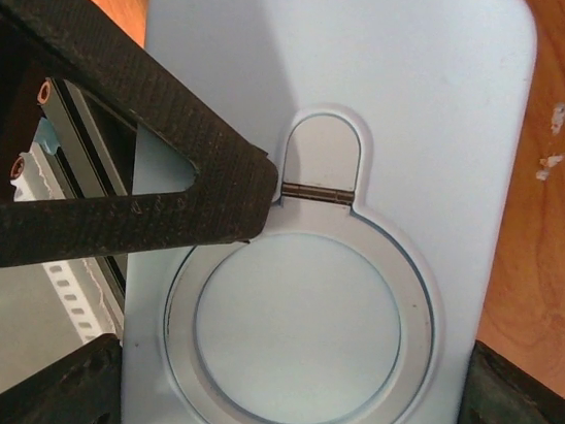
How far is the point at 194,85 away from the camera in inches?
2.92

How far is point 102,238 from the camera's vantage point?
0.215ft

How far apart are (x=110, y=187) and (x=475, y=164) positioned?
0.18 meters

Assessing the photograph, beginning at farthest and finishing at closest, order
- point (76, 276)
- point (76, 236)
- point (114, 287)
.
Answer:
1. point (76, 276)
2. point (114, 287)
3. point (76, 236)

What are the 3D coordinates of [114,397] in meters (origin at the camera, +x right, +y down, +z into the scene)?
(-0.036, 0.040, 0.086)

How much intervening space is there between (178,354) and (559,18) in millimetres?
113

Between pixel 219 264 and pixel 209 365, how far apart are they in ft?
0.07

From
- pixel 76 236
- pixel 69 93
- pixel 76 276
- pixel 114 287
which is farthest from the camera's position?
pixel 76 276

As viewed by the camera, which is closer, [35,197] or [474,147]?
[474,147]

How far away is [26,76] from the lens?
0.09 metres

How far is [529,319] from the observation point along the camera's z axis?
12.2 cm

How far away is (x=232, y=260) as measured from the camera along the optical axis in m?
0.08

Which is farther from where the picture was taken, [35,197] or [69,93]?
[35,197]

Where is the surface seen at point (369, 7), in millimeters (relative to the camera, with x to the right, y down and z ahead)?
(15, -36, 71)

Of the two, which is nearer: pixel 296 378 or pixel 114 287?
pixel 296 378

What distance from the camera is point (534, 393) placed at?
6.6 centimetres

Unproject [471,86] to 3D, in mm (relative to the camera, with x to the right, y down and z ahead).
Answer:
(33, -22, 71)

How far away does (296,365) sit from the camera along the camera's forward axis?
78 mm

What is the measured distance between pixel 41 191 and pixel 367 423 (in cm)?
23.8

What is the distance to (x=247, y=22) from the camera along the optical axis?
0.07 metres

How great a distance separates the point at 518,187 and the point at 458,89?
0.05 meters

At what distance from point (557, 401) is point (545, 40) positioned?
8.0cm

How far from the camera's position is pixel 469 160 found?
0.236 ft
